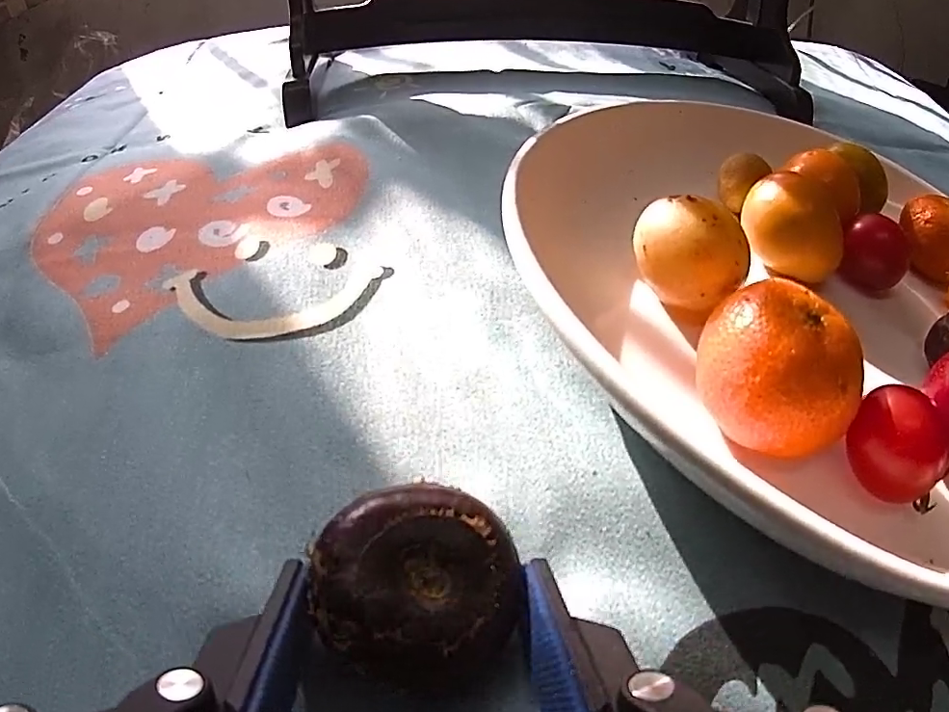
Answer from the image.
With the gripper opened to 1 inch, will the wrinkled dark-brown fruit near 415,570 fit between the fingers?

No

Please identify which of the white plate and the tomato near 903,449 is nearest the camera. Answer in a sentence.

In the depth comparison of the white plate and the tomato near 903,449, the closer one is the tomato.

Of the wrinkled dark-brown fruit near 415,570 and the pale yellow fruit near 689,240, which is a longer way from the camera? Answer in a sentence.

As for the wrinkled dark-brown fruit near 415,570 and the pale yellow fruit near 689,240, the farther away is the pale yellow fruit.

